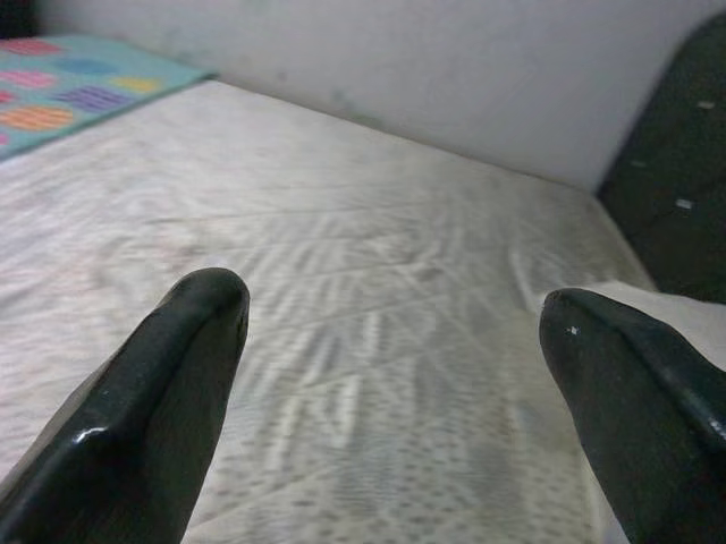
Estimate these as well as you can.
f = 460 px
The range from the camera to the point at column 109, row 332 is 53.7 centimetres.
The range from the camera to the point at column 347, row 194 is 98.2 centimetres.
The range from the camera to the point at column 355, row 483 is 46.2 centimetres.
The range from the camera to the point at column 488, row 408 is 59.1 centimetres.
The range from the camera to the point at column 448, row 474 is 49.8 centimetres.
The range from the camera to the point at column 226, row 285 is 9.0 centimetres.
